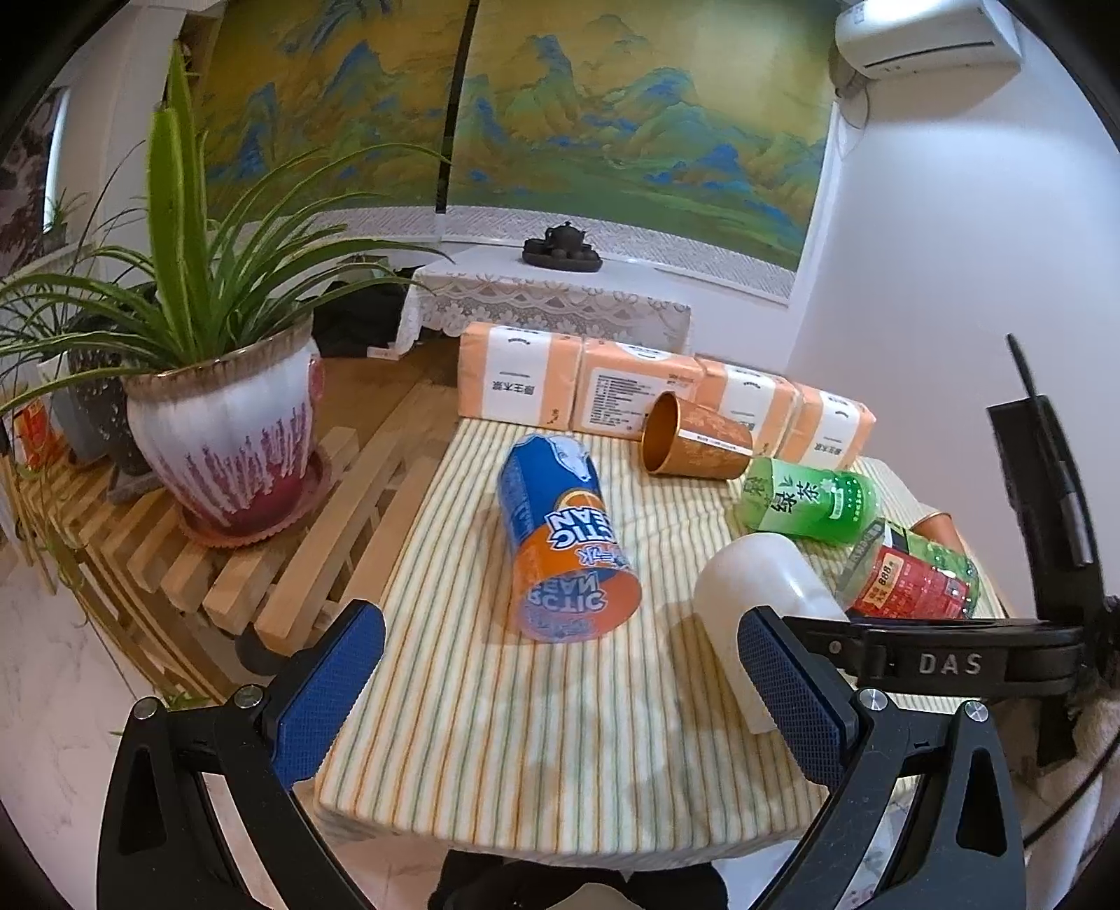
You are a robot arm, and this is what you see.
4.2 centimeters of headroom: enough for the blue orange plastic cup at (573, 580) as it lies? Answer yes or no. No
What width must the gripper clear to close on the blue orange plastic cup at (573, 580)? 5.5 centimeters
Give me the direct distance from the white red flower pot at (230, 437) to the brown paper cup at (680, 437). 32.4 centimeters
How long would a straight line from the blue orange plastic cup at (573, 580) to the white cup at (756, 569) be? 10.2 centimeters
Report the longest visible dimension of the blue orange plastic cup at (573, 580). 12.6 centimeters
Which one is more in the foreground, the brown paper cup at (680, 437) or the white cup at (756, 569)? The white cup
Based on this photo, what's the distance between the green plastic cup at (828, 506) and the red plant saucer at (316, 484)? 42.0 centimeters
